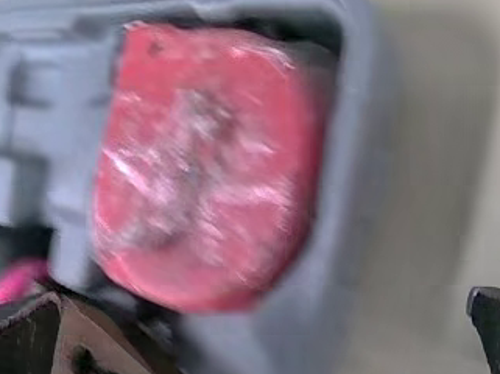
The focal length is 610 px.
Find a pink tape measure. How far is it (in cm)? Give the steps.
Position in the image: (203, 167)
Endpoints: (184, 313), (231, 28)
Apparent span = √((231 − 184)² + (313 − 28)²) = 289 px
True span ≈ 5.7 cm
Distance = focal length × true span ÷ apparent span = 610 × 5.7 ÷ 289 = 12.0 cm
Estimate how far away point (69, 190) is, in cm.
16.0
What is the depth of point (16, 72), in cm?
18.2
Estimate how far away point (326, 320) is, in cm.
10.9
